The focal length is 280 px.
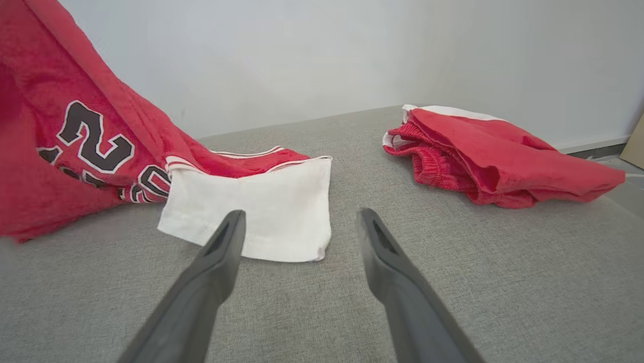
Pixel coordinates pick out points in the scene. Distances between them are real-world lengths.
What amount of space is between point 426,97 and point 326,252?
24.41 inches

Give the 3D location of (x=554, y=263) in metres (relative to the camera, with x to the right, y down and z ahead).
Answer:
(0.170, 0.060, 0.200)

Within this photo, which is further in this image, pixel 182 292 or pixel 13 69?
pixel 13 69

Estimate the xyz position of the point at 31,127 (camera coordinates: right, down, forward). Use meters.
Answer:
(-0.235, -0.044, 0.211)

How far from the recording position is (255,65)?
0.600 m

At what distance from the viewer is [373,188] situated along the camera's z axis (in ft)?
0.909

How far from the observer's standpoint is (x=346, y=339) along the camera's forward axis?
0.162 m

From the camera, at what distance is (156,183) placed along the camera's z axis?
247 mm

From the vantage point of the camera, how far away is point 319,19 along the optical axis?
1.928 ft

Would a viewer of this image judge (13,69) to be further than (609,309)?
Yes

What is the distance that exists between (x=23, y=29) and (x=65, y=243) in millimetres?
171

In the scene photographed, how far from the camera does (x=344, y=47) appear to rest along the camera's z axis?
0.622 m

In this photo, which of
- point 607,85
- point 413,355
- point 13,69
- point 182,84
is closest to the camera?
point 413,355

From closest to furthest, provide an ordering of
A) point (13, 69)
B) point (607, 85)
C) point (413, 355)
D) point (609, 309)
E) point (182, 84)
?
1. point (413, 355)
2. point (609, 309)
3. point (13, 69)
4. point (182, 84)
5. point (607, 85)

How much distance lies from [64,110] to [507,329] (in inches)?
14.14

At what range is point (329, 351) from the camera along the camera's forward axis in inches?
6.18

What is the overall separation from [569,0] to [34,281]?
3.469 ft

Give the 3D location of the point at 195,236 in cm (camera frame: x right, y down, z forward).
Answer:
(-10.3, 4.5, 21.9)

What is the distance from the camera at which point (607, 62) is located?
30.47 inches

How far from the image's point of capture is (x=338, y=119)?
457 millimetres

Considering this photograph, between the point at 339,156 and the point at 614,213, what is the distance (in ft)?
0.856

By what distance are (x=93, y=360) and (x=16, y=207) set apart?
16.0cm

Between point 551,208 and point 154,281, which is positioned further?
point 551,208
